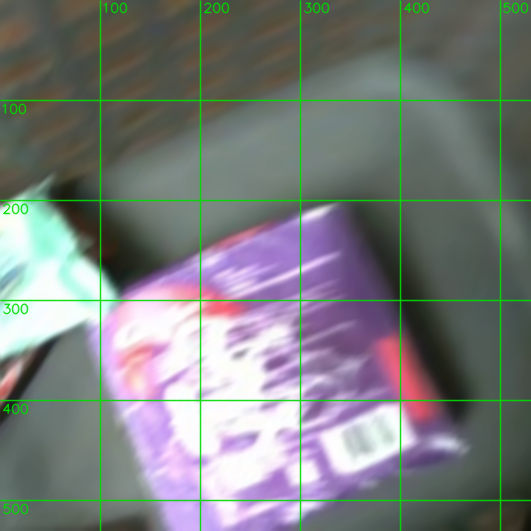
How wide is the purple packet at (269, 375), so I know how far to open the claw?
roughly 125 mm
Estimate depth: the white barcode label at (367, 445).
roughly 282 mm
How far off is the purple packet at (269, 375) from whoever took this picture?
roughly 288 mm
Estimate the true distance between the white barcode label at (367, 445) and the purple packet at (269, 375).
roughly 49 mm
